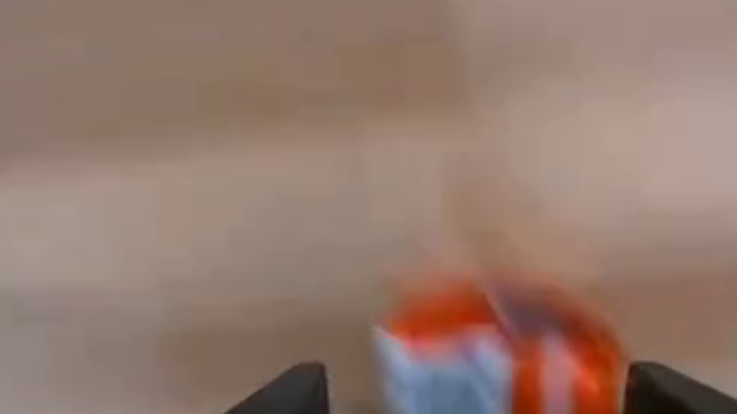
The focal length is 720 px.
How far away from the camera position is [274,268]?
12.8cm

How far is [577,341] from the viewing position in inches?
4.62

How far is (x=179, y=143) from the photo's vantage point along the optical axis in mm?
130

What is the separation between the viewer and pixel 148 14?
0.427 ft

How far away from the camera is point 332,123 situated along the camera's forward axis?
127mm

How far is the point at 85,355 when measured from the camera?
0.432 ft

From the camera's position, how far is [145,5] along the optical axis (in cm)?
13.0

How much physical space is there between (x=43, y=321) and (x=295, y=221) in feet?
0.162

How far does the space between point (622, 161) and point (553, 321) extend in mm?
30

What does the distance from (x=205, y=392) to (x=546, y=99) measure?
7.9 centimetres

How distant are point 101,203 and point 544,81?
0.262 ft

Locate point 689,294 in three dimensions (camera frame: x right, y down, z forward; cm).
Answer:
(5.6, 1.5, 12.1)

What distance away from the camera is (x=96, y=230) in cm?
13.1

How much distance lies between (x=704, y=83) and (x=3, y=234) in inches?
4.93

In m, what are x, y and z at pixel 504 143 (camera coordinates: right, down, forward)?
(0.023, -0.011, 0.124)

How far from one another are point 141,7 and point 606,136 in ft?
0.272

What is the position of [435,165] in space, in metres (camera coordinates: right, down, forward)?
(0.012, -0.007, 0.125)

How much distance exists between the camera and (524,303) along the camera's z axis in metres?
0.121
